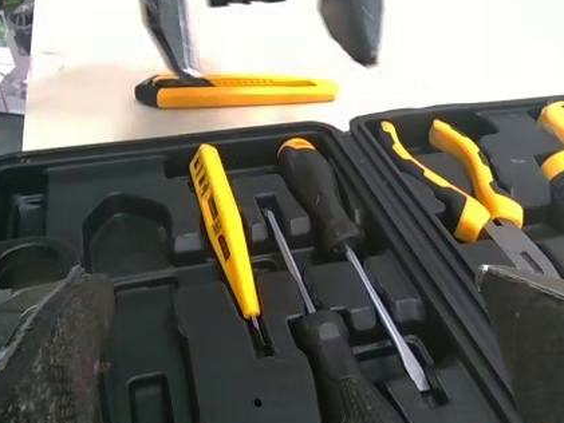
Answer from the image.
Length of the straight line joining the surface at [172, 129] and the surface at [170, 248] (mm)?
131
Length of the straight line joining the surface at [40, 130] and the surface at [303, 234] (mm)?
195
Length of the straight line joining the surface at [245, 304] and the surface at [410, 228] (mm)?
84
